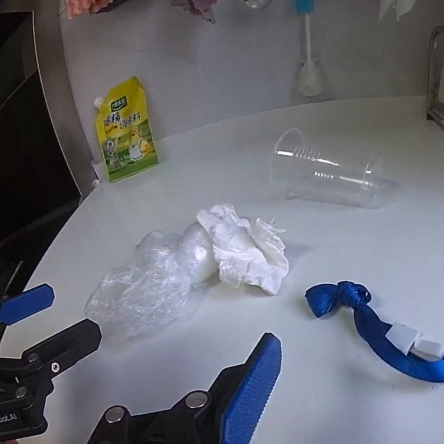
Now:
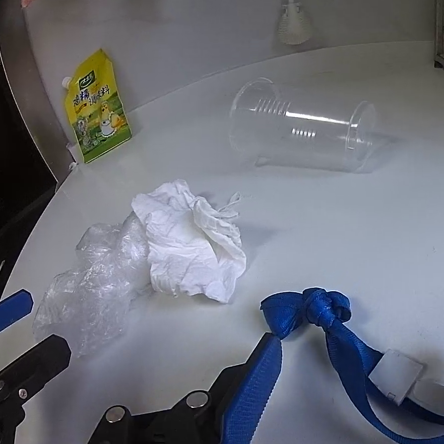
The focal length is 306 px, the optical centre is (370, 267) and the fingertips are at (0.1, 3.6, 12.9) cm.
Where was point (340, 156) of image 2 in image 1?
[355, 194]
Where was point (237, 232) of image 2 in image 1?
[283, 245]
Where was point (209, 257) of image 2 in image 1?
[261, 261]
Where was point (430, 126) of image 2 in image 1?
[423, 173]
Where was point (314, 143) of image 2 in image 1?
[333, 183]
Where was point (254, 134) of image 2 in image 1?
[283, 172]
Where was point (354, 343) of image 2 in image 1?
[375, 314]
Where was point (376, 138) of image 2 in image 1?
[381, 182]
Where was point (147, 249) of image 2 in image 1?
[210, 251]
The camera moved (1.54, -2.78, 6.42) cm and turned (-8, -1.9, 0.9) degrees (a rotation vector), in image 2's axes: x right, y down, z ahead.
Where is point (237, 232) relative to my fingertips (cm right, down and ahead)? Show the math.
In image 1: (283, 245)
Lens distortion: too large to triangulate
Depth ≈ 15.9 cm
Right of the camera ≈ -7.5 cm
Down from the camera ≈ -1.9 cm
From the fingertips = (right, down, depth) − fingertips = (-7.5, -1.9, 15.9) − (0.1, 3.6, 12.9) = (-7.6, -5.5, 3.0) cm
Between the fingers? no
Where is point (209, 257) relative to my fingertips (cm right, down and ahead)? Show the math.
In image 1: (261, 261)
Lens distortion: too large to triangulate
Depth ≈ 14.5 cm
Right of the camera ≈ -8.5 cm
Down from the camera ≈ -0.5 cm
From the fingertips = (right, down, depth) − fingertips = (-8.5, -0.5, 14.5) − (0.1, 3.6, 12.9) = (-8.6, -4.1, 1.6) cm
Between the fingers? no
